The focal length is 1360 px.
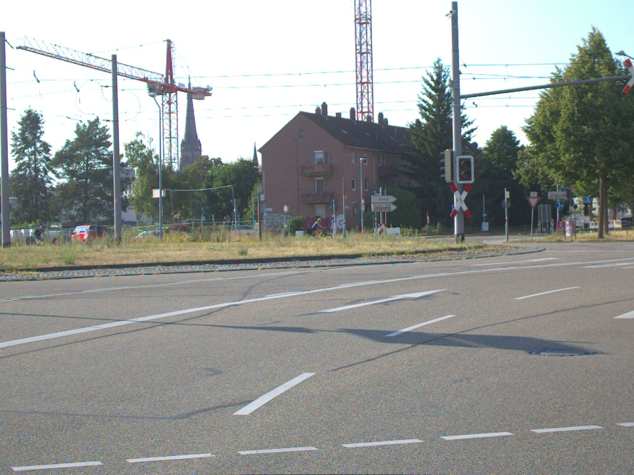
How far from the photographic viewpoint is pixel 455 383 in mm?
12054

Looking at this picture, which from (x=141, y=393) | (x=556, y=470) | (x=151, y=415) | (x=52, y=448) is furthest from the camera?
(x=141, y=393)

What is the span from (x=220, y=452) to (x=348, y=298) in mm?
14025

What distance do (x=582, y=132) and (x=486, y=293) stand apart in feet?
183

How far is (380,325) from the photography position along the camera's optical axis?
17909mm

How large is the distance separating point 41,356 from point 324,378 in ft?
12.0

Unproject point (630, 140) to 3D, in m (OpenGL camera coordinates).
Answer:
(17.60, 5.43, -76.11)

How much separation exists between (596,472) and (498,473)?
585 mm

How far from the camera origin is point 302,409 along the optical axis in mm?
10519

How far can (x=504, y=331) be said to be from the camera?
1688cm

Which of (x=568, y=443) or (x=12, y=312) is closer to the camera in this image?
(x=568, y=443)

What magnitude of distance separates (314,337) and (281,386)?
15.4ft

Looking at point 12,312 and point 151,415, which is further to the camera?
point 12,312

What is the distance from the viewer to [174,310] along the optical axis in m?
20.4

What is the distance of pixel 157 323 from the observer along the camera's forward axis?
18.4m

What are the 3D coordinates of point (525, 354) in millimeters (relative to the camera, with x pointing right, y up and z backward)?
(2214, -1233, -14434)

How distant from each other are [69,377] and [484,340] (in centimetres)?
545

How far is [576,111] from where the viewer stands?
252 feet

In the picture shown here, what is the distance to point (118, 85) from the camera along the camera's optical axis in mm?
60942

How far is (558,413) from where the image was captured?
33.6ft

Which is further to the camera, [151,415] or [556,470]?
[151,415]

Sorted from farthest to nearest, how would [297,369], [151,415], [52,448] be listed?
[297,369]
[151,415]
[52,448]

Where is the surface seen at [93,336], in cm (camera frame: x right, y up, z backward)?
(-276, -122, -1677)
